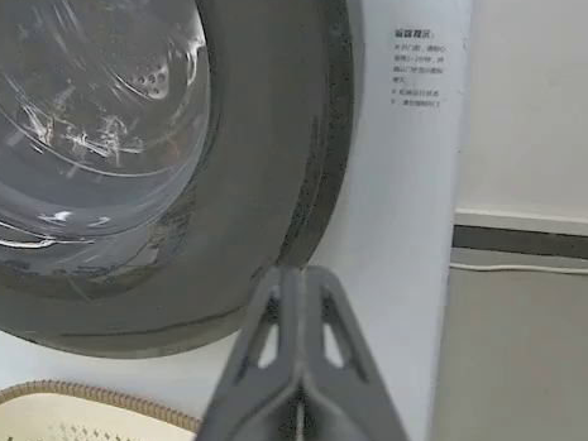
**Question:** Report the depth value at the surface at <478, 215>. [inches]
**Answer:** 40.0 inches from the camera.

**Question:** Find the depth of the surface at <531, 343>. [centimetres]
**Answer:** About 84.9 centimetres.

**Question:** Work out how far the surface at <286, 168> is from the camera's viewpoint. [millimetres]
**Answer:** 384 millimetres, roughly.

